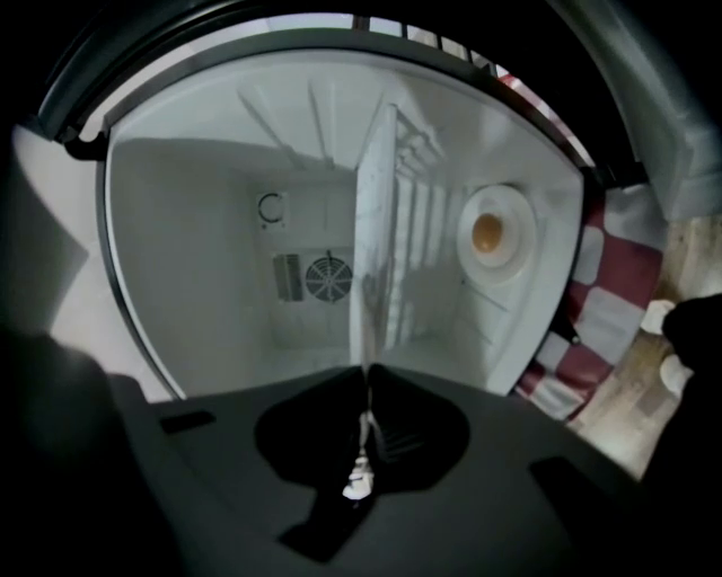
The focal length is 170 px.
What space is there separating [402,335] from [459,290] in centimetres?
15.6

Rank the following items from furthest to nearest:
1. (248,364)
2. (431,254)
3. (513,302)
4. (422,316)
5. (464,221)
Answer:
(422,316)
(431,254)
(464,221)
(248,364)
(513,302)

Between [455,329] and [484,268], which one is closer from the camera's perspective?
[484,268]

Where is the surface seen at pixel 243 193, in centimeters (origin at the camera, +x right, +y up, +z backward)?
(-18.0, 13.6, -20.3)

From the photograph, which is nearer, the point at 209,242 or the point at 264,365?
the point at 209,242

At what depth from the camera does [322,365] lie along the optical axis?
0.312 meters

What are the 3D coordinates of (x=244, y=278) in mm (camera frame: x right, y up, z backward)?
(-185, 8, -230)

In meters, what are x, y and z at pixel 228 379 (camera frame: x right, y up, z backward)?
(-0.179, -0.126, -0.172)

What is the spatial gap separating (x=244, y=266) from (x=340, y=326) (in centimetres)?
20.3

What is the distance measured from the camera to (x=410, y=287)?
324 mm

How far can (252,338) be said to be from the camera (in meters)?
0.246

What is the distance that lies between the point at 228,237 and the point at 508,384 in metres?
0.451

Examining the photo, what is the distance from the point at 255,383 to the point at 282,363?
7.3cm

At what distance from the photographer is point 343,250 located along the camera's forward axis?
275 millimetres

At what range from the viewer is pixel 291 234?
25.6 cm

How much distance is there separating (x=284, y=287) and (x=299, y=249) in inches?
2.96

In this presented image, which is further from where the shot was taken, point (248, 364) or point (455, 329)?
point (455, 329)

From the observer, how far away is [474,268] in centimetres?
25.2

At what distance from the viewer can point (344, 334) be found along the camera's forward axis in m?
0.339

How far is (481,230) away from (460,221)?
7.0cm

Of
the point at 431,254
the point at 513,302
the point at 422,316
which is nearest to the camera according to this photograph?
the point at 513,302

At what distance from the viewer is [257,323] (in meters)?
0.268

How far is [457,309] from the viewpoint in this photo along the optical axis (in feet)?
1.020
